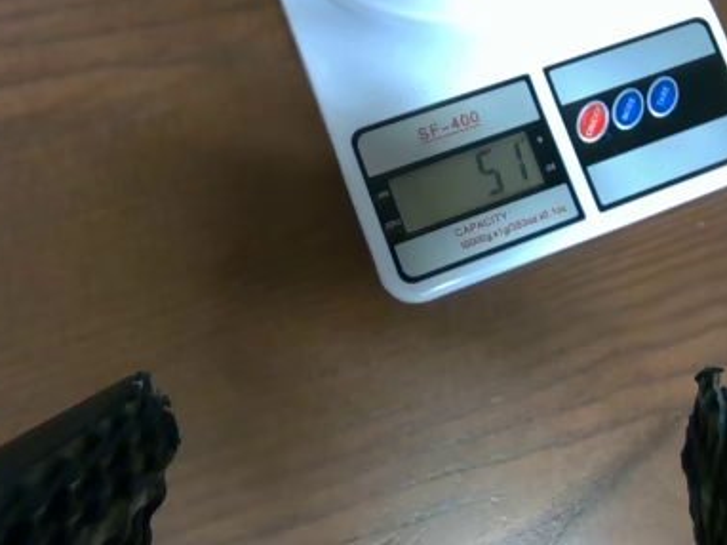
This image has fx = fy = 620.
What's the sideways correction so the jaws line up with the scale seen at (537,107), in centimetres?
right: 3.7
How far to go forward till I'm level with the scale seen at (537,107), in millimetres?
143
